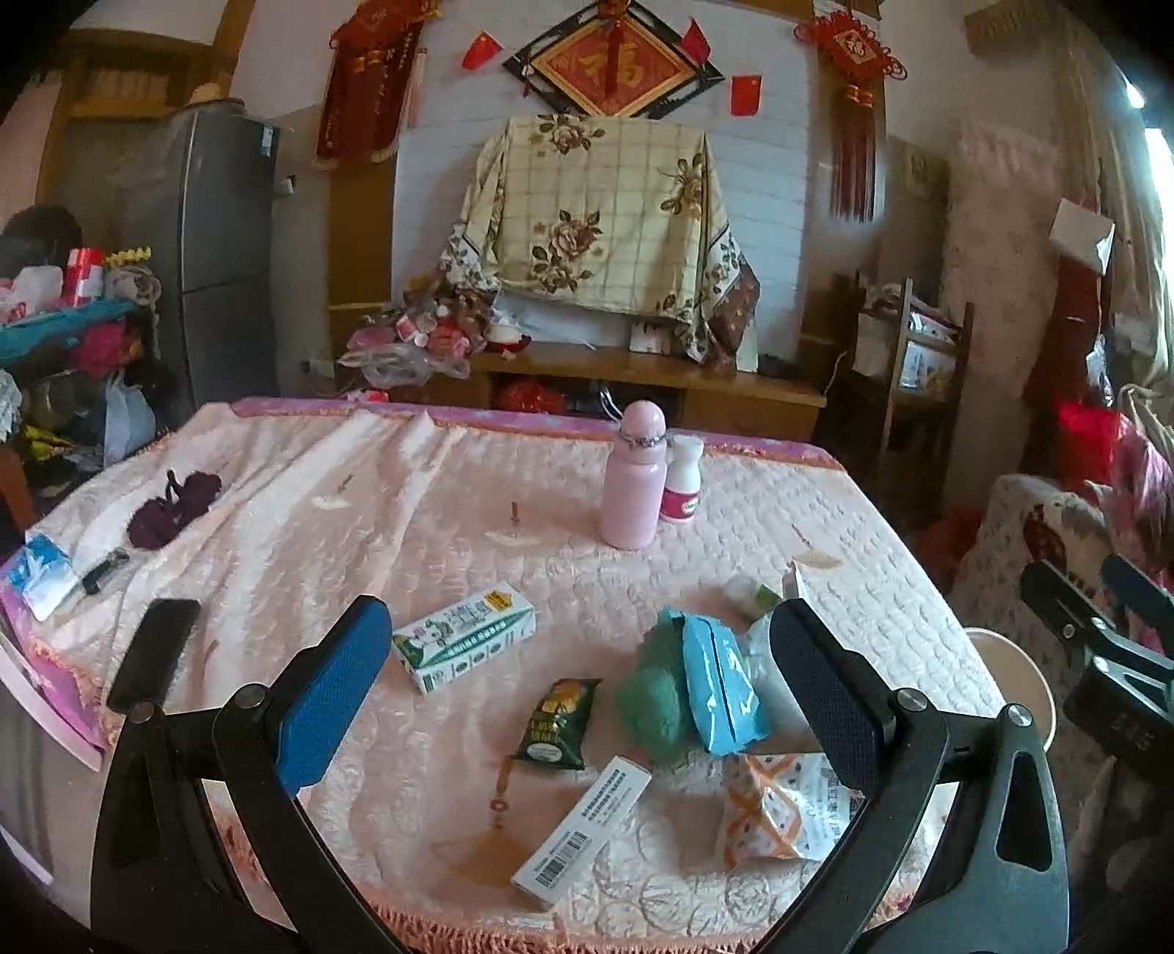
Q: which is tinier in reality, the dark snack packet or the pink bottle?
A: The dark snack packet
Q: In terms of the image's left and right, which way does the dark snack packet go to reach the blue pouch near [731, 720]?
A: Right
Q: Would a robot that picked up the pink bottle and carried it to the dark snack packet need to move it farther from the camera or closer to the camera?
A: Closer
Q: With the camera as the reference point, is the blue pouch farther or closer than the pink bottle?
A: Closer
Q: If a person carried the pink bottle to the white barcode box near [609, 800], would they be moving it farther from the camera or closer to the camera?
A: Closer
